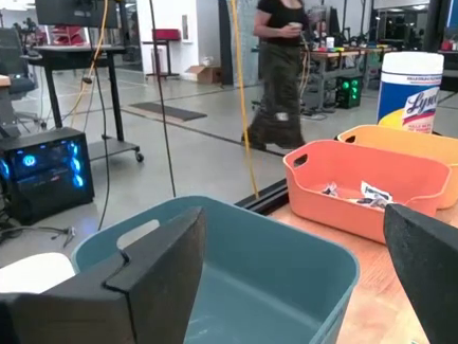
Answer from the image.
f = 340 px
Operator: What's the fingertip-to-target distance if the target is the teal bin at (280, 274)?
Robot: 222 mm
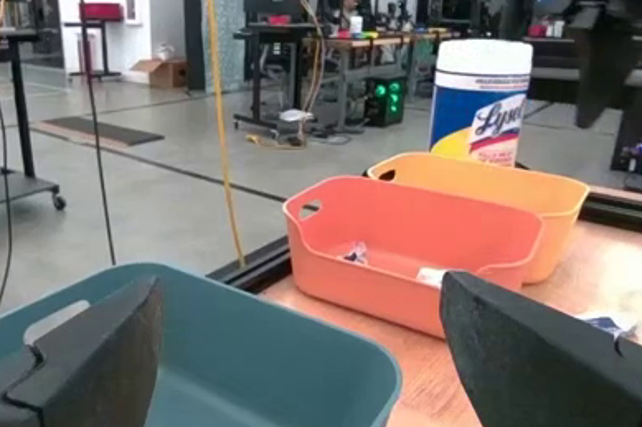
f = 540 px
Operator: What's the fingertip-to-target distance if the target is the teal bin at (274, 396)?
Robot: 229 mm
